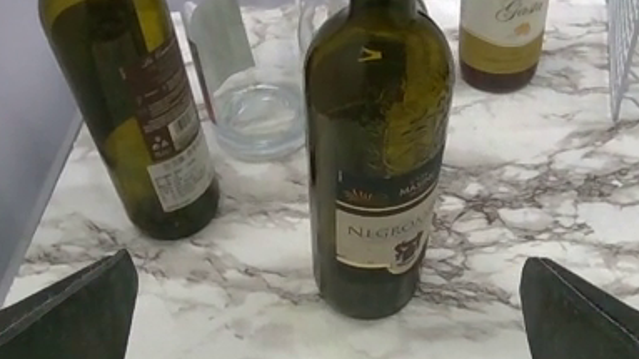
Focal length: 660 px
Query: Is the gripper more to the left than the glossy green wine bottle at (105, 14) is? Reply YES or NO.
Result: NO
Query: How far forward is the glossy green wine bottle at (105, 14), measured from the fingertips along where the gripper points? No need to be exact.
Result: about 23 cm
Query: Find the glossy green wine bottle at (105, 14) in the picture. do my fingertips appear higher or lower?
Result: lower
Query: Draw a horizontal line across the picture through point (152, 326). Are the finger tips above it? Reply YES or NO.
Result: YES
